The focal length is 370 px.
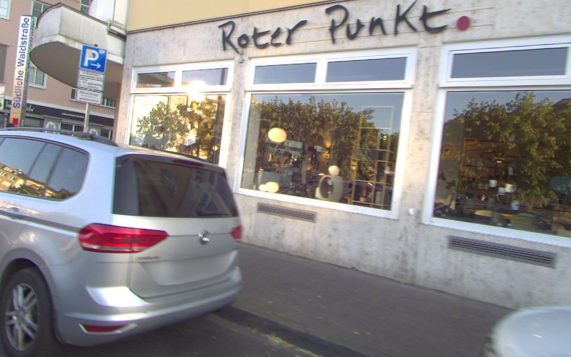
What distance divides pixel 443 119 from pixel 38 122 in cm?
2523

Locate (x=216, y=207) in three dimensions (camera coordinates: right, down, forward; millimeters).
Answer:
(-596, 242, 3217)

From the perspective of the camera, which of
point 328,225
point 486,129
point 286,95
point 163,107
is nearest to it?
point 328,225

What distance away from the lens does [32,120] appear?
23046 mm

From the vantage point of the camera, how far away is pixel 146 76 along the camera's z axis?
9.61 m

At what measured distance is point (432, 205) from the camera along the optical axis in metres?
5.49

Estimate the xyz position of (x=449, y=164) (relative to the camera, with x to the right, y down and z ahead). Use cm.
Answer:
(459, -39, 1039)

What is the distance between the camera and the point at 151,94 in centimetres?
886

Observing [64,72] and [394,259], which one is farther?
[64,72]

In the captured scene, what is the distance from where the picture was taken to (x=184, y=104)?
10779 mm

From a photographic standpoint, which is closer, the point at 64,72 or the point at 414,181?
the point at 414,181

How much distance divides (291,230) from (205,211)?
3771 millimetres

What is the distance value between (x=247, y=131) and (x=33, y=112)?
21.4m

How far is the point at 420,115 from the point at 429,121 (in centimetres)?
17

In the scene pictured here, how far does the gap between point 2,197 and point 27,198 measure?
318 mm

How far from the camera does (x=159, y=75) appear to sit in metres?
10.0

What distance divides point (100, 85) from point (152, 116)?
3.11 m

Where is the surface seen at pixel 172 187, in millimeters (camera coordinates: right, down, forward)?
(-854, 66, 2815)

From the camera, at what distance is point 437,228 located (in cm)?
541

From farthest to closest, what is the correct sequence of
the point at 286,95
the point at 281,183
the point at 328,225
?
the point at 281,183 → the point at 286,95 → the point at 328,225

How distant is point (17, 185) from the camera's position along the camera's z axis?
2910mm

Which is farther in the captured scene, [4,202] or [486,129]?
[486,129]

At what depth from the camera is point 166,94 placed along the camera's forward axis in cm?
863
